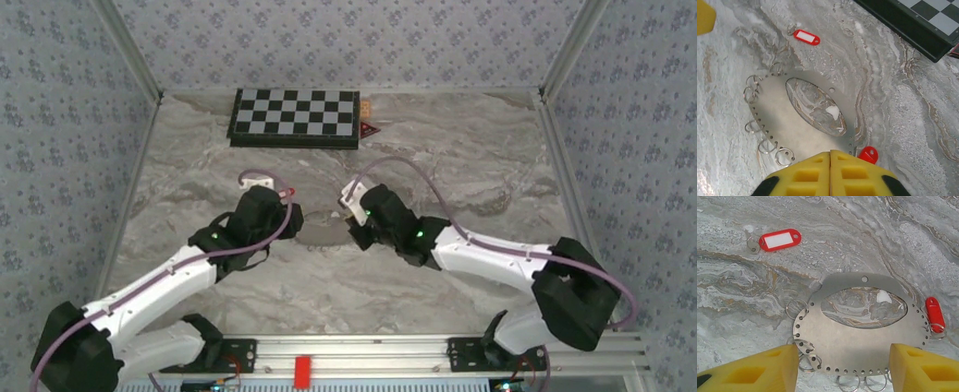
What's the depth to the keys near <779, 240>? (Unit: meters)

0.228 meters.

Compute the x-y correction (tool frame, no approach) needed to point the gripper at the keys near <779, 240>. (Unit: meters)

Left 0.073 meters, then up 0.015 meters.

